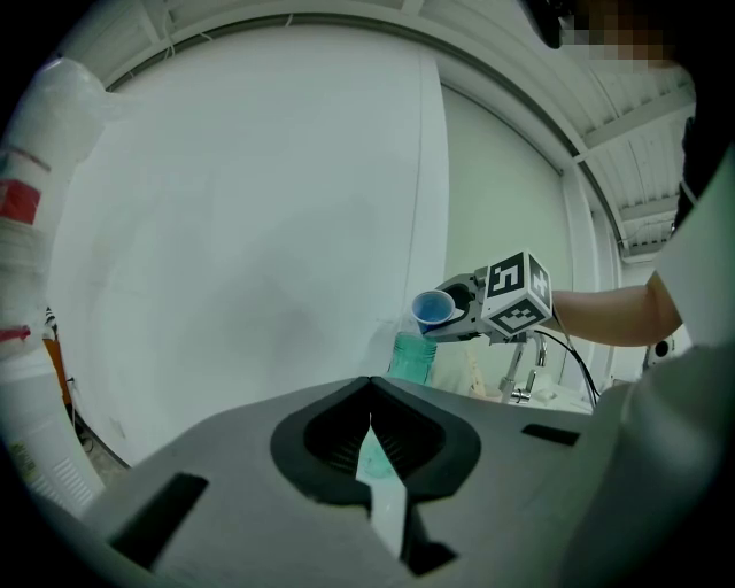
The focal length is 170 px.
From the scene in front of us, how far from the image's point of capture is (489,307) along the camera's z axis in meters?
0.183

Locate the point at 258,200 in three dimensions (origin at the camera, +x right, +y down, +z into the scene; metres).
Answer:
(-0.239, -0.204, 0.319)

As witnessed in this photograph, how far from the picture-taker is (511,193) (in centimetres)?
69.4

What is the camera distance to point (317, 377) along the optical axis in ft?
1.100

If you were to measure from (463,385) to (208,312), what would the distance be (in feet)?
2.589

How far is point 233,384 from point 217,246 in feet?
0.995

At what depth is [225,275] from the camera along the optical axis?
0.303 metres

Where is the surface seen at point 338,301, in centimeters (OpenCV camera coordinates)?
(-6.0, 1.8, 34.8)

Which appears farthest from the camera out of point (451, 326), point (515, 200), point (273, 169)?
point (515, 200)

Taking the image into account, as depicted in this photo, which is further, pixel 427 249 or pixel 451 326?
pixel 427 249

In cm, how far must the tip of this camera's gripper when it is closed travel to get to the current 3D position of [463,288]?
23.2

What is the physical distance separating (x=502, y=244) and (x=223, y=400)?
3.619 ft

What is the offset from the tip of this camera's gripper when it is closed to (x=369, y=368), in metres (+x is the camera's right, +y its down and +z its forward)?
(-0.005, 0.111, 0.248)

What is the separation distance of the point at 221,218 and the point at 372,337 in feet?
1.410

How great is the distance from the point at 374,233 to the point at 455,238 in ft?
1.272

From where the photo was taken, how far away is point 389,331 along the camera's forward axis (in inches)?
14.49

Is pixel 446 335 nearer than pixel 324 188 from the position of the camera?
Yes

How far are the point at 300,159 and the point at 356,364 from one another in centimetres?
49.3

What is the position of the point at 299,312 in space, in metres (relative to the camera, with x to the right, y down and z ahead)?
(-0.137, 0.041, 0.333)

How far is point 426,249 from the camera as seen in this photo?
15.36 inches

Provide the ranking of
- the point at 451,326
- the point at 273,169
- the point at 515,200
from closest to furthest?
the point at 451,326
the point at 273,169
the point at 515,200

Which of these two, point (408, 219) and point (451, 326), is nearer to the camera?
point (451, 326)

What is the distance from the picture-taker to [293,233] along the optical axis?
0.333m

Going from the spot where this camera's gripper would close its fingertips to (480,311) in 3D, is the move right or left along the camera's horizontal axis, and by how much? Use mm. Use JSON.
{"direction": "right", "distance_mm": 156}

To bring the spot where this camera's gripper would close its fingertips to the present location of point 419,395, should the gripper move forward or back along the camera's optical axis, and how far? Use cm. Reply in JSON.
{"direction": "back", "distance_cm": 3.1}

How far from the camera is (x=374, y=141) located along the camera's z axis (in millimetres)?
375

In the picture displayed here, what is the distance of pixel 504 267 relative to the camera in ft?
0.604
